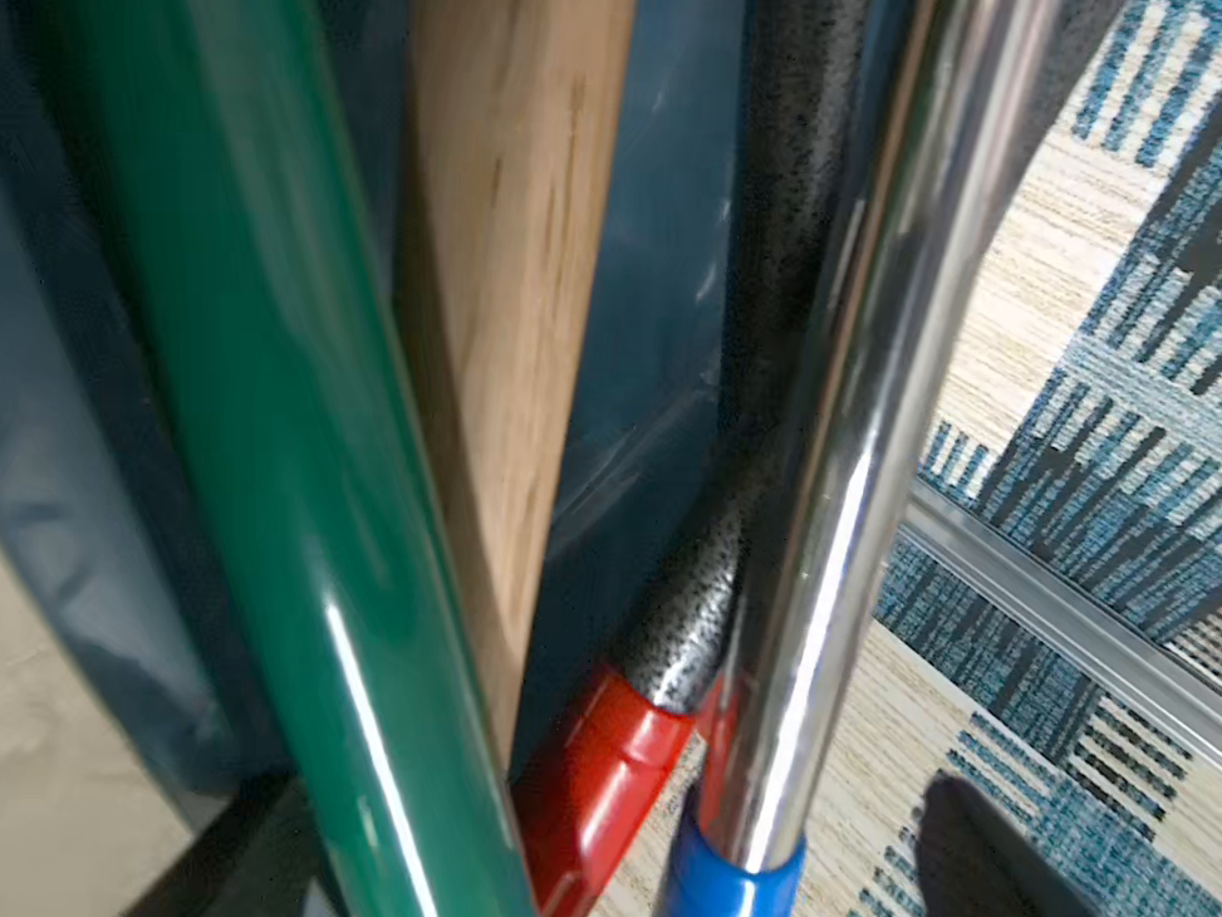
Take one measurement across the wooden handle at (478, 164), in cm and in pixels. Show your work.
True span: about 2.5 cm
Opposite edges: (407, 154), (607, 183)
Apparent span = sqrt((607 - 407)^2 + (183 - 154)^2) = 202 px
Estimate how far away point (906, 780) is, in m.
0.579
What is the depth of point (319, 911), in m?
0.129
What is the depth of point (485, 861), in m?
0.107
